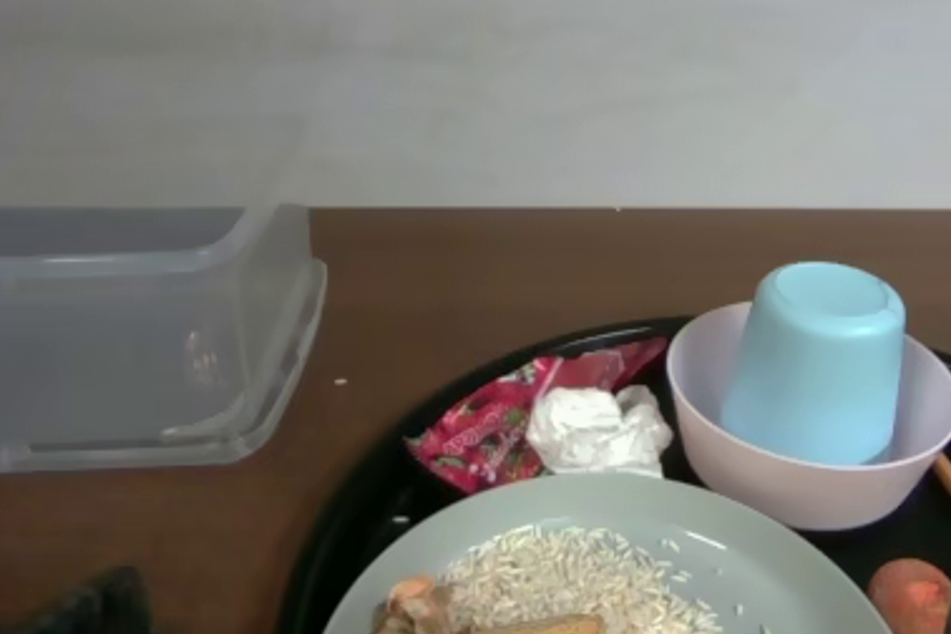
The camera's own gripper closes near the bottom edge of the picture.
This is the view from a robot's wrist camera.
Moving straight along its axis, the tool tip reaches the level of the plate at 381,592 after 14.3 cm.
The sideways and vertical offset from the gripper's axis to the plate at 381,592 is 6.2 cm left and 14.1 cm down.
